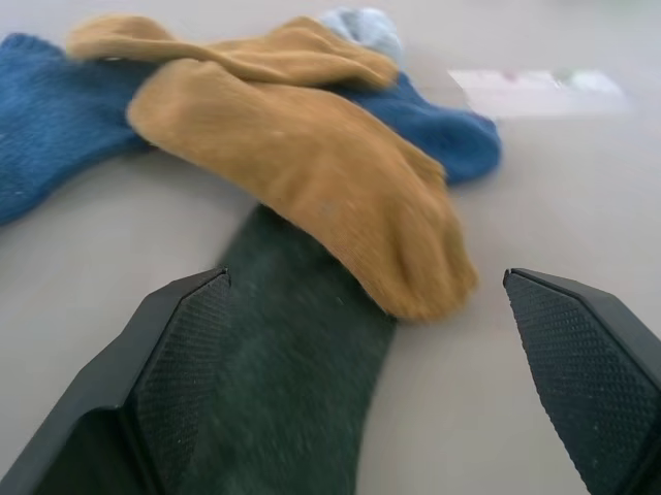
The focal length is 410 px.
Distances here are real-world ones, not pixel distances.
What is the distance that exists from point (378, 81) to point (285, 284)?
14.2 centimetres

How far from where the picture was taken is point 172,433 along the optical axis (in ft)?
0.224

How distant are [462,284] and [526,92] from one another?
224mm

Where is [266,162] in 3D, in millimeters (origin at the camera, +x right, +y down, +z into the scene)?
(-26, -36, 168)

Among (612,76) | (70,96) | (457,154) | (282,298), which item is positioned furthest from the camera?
(612,76)

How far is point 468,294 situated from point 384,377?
0.179 ft

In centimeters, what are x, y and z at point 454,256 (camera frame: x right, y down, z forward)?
(5.3, 0.2, 17.5)

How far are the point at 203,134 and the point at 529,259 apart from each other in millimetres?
163

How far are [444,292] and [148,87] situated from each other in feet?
0.522

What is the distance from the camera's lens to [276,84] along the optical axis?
0.680 feet

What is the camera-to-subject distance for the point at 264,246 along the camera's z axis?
0.164 metres

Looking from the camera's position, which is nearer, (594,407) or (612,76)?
(594,407)

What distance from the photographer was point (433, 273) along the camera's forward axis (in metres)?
0.160

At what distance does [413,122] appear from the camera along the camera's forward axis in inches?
8.54

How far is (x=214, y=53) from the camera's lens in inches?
7.59

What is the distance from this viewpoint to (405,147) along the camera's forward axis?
7.71 inches

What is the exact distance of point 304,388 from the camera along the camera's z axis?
12.9cm

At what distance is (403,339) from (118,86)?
0.562 feet

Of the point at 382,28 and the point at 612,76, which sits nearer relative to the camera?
the point at 382,28

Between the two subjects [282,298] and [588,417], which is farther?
[282,298]

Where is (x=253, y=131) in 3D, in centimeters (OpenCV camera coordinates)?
(-3.2, -4.9, 16.9)

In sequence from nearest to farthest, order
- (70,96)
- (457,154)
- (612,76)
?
(70,96) → (457,154) → (612,76)

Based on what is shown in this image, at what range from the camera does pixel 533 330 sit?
0.093 m
